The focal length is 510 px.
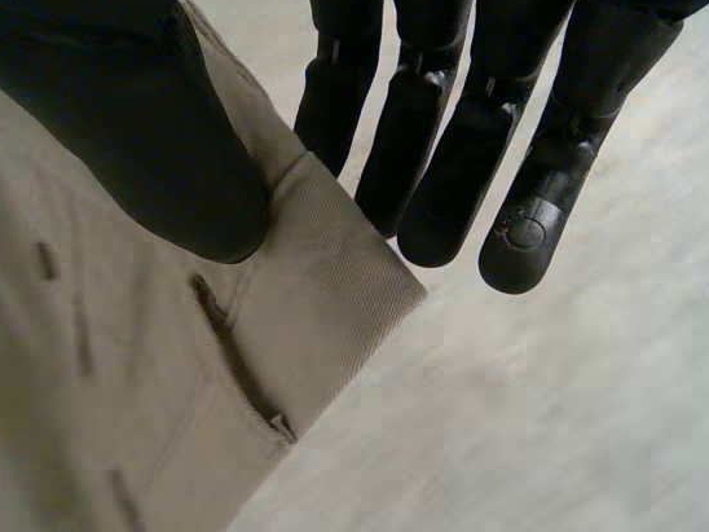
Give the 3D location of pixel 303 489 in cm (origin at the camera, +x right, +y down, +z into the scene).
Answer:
(-5.0, 22.1, 49.6)

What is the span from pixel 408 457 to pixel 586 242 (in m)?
0.33

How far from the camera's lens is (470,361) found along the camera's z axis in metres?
0.55

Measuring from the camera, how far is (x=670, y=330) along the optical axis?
1.877ft

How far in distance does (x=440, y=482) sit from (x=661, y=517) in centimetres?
22.8

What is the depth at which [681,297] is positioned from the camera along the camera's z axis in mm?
587

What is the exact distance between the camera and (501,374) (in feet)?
1.79

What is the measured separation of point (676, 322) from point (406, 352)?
0.31 meters

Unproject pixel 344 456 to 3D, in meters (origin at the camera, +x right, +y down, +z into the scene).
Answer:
(-0.010, 0.192, 0.509)

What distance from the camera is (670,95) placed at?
682 millimetres

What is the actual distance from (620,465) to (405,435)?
0.743 ft

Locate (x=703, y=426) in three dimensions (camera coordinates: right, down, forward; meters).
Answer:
(0.375, 0.173, 0.537)

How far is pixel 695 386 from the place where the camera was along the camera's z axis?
552 mm

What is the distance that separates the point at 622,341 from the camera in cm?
56.5

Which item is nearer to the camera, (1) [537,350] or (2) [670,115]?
(1) [537,350]

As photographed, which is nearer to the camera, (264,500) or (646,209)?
(264,500)

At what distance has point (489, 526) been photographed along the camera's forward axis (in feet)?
1.62

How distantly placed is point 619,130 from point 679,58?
0.513 feet

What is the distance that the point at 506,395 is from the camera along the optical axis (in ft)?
1.76

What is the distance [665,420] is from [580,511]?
13.9cm

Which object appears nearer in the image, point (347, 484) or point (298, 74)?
point (347, 484)
